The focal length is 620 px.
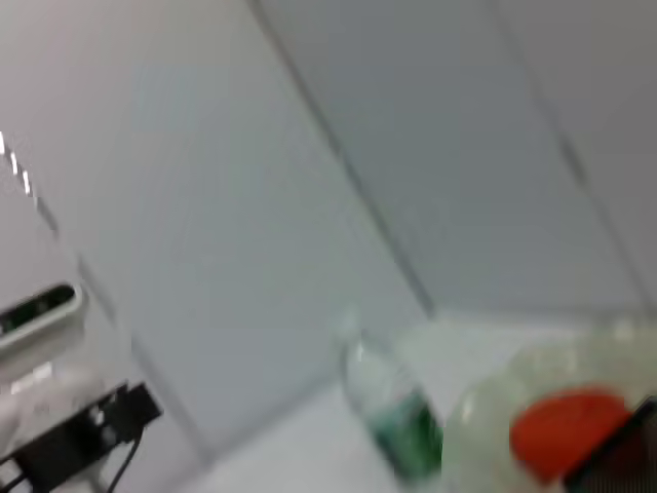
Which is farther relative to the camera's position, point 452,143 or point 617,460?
point 452,143

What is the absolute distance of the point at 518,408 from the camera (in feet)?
1.759

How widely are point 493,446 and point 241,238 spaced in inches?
19.51

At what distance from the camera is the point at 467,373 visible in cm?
74.8

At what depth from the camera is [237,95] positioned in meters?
0.911

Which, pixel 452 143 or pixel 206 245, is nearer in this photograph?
pixel 452 143

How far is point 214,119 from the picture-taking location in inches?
35.23

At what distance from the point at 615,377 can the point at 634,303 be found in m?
0.136

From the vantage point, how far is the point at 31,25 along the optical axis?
2.698ft

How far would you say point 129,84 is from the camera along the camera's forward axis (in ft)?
2.816

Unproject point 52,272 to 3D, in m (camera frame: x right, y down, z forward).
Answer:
(-0.360, 0.031, 0.799)

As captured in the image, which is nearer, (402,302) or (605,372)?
(605,372)

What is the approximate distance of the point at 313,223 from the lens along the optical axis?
934 mm

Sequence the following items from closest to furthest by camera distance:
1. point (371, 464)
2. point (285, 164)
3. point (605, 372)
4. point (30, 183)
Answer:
point (605, 372)
point (371, 464)
point (30, 183)
point (285, 164)

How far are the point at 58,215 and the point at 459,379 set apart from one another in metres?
0.547

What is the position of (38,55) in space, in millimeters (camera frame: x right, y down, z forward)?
(-388, -252, 821)

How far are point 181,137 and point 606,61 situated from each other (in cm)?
57.1

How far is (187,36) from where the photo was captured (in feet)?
2.936

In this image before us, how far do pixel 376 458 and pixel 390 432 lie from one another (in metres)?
0.163

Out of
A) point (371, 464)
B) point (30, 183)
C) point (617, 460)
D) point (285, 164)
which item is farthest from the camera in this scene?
point (285, 164)

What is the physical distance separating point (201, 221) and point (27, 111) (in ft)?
0.850

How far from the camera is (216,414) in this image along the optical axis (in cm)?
86.5

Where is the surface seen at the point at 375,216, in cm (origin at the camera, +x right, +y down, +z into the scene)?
(6.0, -4.8, 93.4)
